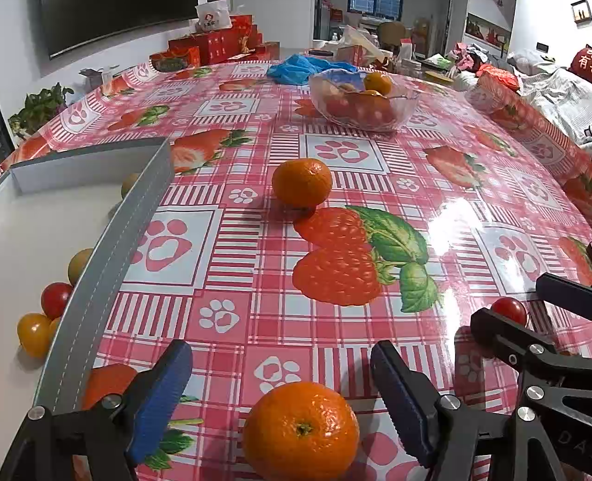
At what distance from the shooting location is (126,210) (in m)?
0.14

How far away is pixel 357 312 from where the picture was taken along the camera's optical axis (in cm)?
13.6

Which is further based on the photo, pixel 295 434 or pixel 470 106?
pixel 470 106

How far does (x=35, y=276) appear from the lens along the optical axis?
134mm

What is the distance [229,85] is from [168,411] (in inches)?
18.86

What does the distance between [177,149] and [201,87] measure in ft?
0.81

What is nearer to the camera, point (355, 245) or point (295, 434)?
point (295, 434)

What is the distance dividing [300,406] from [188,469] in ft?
0.19

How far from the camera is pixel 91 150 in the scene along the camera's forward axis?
7.57 inches

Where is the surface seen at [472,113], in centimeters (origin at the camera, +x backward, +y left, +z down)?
(-43.7, -34.0, -25.2)

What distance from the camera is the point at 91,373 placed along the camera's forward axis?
0.332 ft

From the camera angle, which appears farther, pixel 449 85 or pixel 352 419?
pixel 449 85

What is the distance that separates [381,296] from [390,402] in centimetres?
6.6

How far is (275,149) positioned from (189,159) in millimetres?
78

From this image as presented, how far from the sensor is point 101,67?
1.40 metres

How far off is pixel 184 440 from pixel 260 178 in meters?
0.18

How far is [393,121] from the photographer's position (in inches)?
10.68

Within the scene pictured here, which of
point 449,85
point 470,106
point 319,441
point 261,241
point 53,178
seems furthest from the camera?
point 449,85

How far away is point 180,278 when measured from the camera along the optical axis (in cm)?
14.5

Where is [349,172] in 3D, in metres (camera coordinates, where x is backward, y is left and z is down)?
(-0.227, -0.044, -0.056)

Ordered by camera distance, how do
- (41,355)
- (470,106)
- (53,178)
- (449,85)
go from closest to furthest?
(41,355) < (53,178) < (470,106) < (449,85)

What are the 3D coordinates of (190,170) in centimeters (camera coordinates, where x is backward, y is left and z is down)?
(-22.4, 8.8, -6.0)

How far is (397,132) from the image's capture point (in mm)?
301
